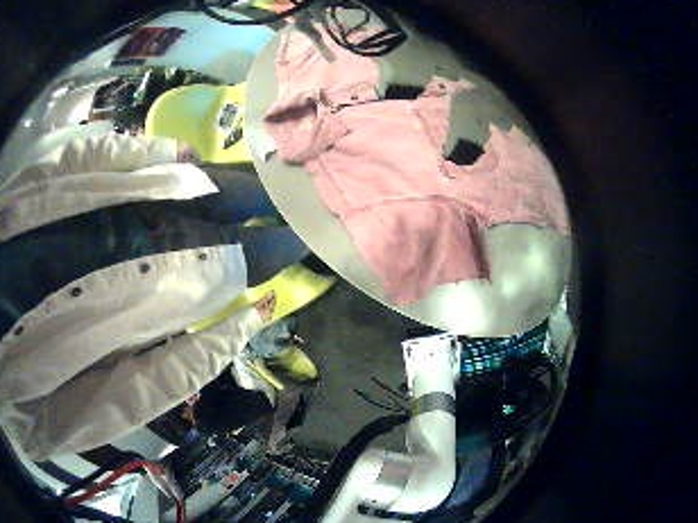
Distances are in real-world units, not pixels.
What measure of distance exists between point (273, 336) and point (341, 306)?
555 mm

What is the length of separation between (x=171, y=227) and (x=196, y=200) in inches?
4.69

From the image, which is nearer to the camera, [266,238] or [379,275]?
[379,275]

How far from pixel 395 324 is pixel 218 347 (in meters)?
1.120

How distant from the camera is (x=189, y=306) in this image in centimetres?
17.3

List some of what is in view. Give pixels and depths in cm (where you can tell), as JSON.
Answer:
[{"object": "table", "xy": [517, 275]}, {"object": "shirt", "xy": [404, 173], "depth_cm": 25.6}]

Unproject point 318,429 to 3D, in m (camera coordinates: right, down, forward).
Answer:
(-0.179, 2.198, 1.591)

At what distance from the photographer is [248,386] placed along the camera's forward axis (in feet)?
2.785

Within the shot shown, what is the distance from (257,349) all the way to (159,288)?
1.202 m

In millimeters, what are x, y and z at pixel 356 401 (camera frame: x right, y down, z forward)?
(192, 1306, 1342)

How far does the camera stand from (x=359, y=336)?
1.240 metres

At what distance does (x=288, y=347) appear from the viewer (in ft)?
4.402

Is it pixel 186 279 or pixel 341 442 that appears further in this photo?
pixel 341 442

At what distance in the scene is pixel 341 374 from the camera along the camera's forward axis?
4.395 feet

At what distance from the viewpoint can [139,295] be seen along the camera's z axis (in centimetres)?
8.9

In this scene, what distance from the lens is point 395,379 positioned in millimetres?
1216

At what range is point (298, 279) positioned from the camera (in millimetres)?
764

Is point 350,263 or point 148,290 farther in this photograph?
point 350,263
